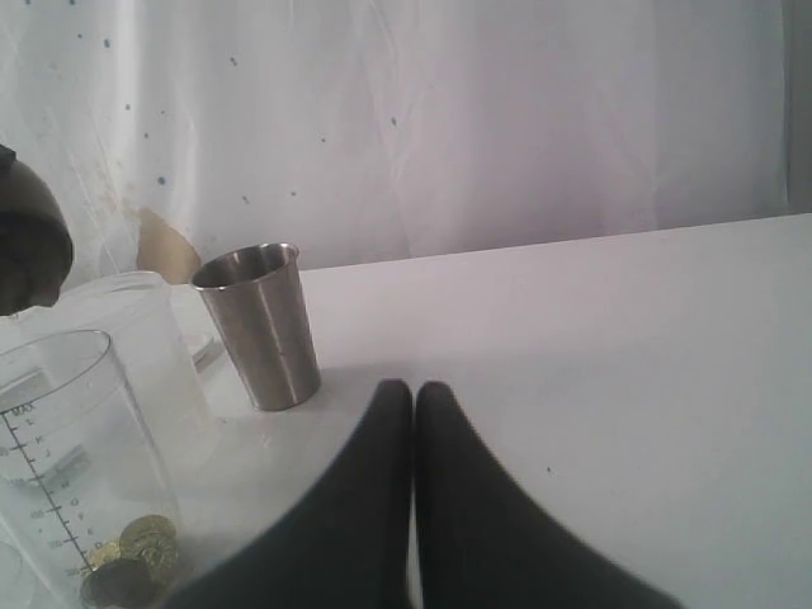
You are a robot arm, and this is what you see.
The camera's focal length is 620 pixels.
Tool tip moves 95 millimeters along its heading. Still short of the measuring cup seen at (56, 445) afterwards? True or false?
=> true
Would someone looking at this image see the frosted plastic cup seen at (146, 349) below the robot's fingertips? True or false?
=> False.
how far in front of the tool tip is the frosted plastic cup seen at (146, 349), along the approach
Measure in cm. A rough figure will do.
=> That'd be 28 centimeters.
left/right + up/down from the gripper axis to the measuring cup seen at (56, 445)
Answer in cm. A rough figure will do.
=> Aligning the claw with the measuring cup seen at (56, 445) in the gripper frame takes 17 centimeters to the left and 11 centimeters down.
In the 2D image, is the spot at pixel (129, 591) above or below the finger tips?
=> The spot at pixel (129, 591) appears below the finger tips in the 2D image.
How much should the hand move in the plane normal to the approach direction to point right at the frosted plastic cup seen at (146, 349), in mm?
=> Move 173 millimeters to the left and 121 millimeters down.
